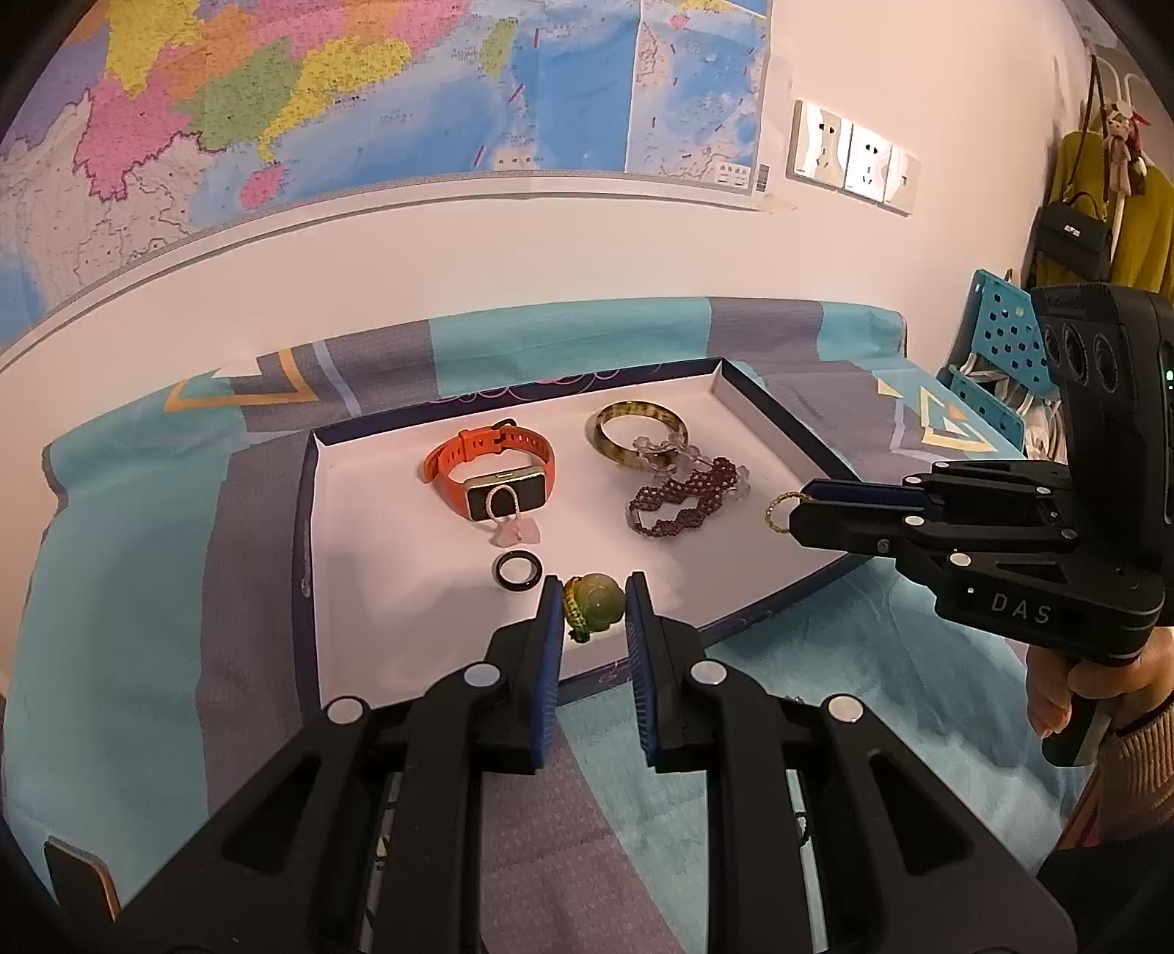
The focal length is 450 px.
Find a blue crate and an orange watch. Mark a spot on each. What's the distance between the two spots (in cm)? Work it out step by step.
Blue crate: at (972, 395), depth: about 63.8 cm
Orange watch: at (532, 485), depth: about 23.0 cm
Offset in the image plane: about 79.3 cm
Depth offset = 63.8 - 23.0 = 40.8 cm
Straight-line distance = sqrt(offset in the image plane^2 + depth offset^2) = sqrt(79.3^2 + 40.8^2) = 89.2 cm
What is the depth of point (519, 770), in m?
0.067
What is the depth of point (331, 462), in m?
0.247
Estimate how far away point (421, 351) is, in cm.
31.6
